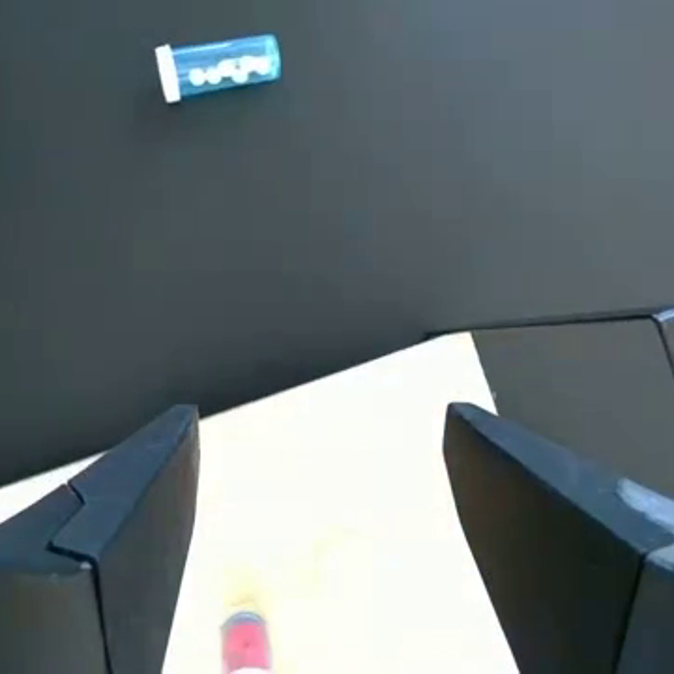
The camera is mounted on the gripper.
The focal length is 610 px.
Suppose a sheet of paper hides the photo's left half. Would most of the blue bottle near 214,66 be hidden? Answer in JSON.
Answer:
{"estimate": "yes"}
If this image were displayed mirrored, would the white cap near 167,73 show up on the left or right half? Answer in JSON.
Answer:
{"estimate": "right"}
